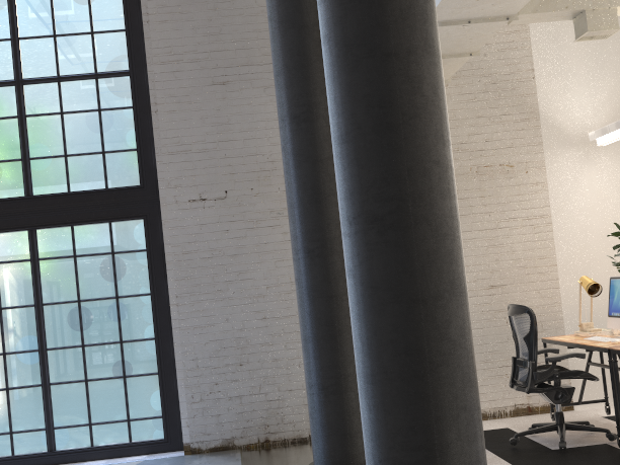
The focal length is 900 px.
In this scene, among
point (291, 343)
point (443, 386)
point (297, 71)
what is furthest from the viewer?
point (291, 343)

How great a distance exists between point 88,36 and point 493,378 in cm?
500

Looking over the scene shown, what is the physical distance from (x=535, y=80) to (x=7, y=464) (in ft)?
20.0

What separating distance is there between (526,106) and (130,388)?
4.58 metres

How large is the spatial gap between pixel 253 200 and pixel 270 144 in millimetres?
543

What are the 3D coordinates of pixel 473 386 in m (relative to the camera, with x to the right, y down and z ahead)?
(0.70, 0.66, 3.88)

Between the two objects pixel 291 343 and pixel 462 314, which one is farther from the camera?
pixel 291 343

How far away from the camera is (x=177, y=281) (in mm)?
8157

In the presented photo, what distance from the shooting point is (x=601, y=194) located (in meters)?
8.57

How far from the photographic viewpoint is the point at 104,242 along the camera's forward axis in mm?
8435

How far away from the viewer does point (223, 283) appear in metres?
8.19

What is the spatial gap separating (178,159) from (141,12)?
1.52 m

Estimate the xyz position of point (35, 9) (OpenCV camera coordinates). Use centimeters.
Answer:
(-262, -213, 852)

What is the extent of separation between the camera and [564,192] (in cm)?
854

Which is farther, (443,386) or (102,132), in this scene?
(102,132)

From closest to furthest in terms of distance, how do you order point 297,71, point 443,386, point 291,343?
point 443,386, point 297,71, point 291,343

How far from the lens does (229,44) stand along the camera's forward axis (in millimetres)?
8341

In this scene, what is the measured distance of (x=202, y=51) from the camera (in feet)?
27.3

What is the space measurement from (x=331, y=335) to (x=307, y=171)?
1.27m

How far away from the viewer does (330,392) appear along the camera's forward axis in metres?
6.82

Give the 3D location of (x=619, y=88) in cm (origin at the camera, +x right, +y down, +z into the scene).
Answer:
(294, -137, 866)

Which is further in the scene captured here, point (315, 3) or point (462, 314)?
point (315, 3)

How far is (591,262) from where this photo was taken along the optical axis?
335 inches
